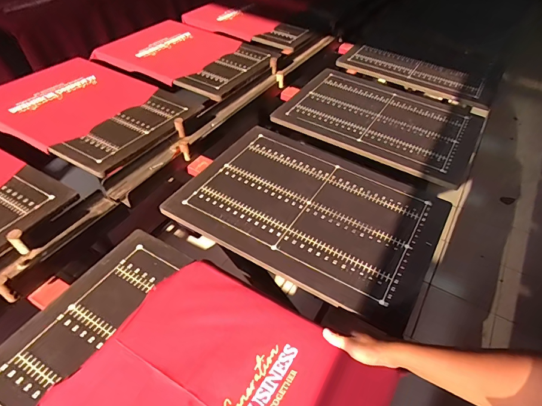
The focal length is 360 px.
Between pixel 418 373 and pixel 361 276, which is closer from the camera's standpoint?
pixel 418 373

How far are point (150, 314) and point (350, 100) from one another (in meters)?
0.962

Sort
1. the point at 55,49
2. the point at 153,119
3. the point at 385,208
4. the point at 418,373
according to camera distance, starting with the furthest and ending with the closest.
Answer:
the point at 55,49
the point at 153,119
the point at 385,208
the point at 418,373

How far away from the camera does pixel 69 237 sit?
0.821 meters

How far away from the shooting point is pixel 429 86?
136.3 cm

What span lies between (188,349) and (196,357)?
0.83 inches

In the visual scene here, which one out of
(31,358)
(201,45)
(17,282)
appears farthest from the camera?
(201,45)

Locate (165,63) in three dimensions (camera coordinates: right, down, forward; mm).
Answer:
(-416, -560, 1486)

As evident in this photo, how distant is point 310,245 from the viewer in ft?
2.636

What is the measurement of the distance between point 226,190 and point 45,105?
73.7cm

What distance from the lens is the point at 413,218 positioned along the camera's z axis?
86.2cm

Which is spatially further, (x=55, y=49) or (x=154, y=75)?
(x=55, y=49)

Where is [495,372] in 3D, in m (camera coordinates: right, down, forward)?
(0.305, 0.230, 0.461)

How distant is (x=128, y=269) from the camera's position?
2.495 ft

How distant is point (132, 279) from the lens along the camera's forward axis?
743mm

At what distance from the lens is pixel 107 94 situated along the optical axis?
4.418ft

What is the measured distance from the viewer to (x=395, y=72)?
1.411m

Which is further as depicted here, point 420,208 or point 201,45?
point 201,45

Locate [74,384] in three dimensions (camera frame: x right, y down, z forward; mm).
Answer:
(-307, 287, 600)

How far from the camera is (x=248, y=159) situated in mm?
1023

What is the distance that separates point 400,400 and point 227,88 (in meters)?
1.357

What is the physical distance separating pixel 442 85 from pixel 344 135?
574 millimetres

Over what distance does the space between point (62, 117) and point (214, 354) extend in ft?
3.185
